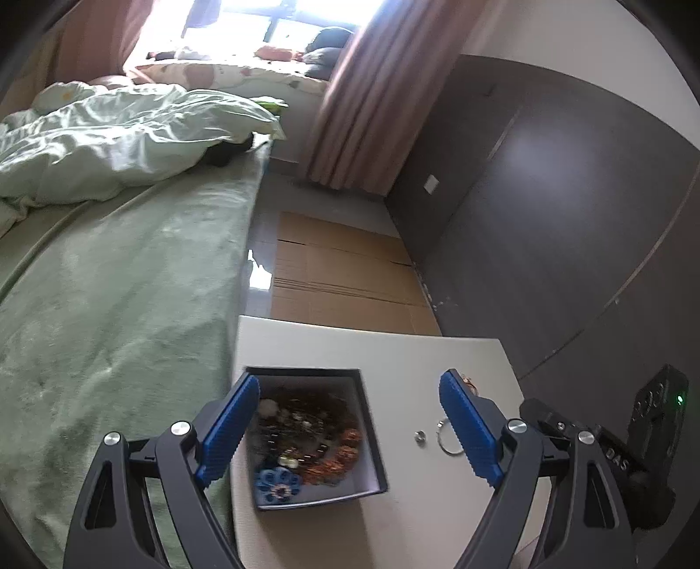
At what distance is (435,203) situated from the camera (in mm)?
1220

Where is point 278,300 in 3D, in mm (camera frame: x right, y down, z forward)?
(-249, 1, 906)

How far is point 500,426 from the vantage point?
7.4 centimetres

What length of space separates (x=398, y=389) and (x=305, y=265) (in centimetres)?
83.0

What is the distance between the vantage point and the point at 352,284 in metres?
1.098

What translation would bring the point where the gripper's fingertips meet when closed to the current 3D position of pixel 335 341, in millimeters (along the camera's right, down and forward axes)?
(-17, 16, 195)

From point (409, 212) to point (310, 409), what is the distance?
1.398m

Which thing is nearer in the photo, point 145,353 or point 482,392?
point 145,353

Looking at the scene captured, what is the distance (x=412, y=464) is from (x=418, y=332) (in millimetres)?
830

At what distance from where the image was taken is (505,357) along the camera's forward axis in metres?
0.424

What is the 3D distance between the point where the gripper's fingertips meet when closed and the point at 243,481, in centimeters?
16.2

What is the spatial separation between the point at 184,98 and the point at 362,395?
39.40 inches

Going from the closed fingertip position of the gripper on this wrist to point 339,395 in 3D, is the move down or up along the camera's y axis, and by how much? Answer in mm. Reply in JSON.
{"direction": "down", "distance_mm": 55}

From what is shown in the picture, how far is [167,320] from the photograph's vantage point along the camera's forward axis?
0.251 m

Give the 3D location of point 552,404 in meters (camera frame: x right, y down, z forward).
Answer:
(0.584, 0.303, 0.572)

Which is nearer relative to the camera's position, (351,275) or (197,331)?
(197,331)

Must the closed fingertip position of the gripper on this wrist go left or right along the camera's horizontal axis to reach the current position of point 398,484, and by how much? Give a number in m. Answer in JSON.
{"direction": "right", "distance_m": 0.051}

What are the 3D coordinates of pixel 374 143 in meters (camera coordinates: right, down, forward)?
(0.141, -0.902, 1.364)

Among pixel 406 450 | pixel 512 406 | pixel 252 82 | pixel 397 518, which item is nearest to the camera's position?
pixel 397 518

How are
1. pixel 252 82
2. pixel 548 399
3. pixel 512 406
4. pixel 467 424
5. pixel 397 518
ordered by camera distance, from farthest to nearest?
pixel 252 82, pixel 548 399, pixel 512 406, pixel 397 518, pixel 467 424

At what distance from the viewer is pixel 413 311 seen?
3.696 feet

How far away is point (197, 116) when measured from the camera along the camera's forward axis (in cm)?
44.2

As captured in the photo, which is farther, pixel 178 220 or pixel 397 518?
pixel 178 220

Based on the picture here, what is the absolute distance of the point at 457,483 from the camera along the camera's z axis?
245 millimetres

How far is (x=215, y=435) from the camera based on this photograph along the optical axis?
70 millimetres

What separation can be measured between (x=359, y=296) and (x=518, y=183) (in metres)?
0.760

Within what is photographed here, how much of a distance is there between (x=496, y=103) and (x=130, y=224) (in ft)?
4.376
